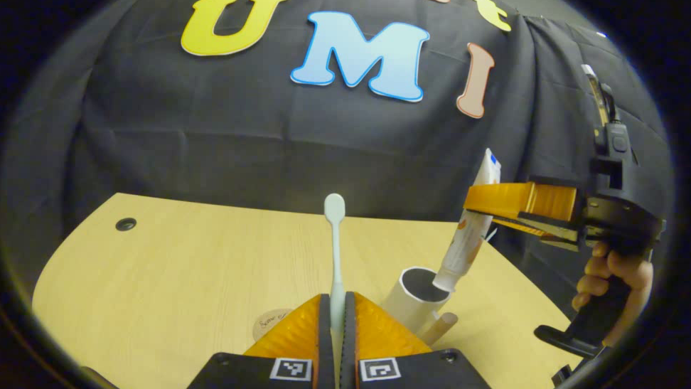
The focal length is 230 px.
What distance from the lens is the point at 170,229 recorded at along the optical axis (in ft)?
1.322

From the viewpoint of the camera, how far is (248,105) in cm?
59.4

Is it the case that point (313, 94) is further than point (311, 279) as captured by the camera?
Yes

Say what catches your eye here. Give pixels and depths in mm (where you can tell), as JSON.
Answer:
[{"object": "toothpaste", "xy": [468, 235]}, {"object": "toothbrush", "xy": [335, 252]}, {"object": "small round coaster", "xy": [271, 323]}, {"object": "white cup", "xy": [415, 295]}, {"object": "bench", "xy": [180, 274], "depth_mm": 296}]

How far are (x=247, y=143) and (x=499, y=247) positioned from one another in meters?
1.152

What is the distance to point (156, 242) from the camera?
34.3 cm

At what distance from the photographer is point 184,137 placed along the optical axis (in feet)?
1.873

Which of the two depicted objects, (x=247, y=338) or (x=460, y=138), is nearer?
(x=247, y=338)

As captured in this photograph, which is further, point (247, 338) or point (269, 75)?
point (269, 75)

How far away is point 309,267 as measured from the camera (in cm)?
42.3

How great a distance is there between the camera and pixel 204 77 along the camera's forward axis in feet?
1.680

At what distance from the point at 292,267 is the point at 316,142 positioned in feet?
1.463

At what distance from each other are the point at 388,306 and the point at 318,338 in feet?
0.805

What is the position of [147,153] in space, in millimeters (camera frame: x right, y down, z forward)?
(-669, -167, 543)

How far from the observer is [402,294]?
0.268 metres

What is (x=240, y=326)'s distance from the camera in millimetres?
243

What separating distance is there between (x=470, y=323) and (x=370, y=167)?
1.997 feet

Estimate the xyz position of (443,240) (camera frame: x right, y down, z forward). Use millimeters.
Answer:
(312, 161, 664)
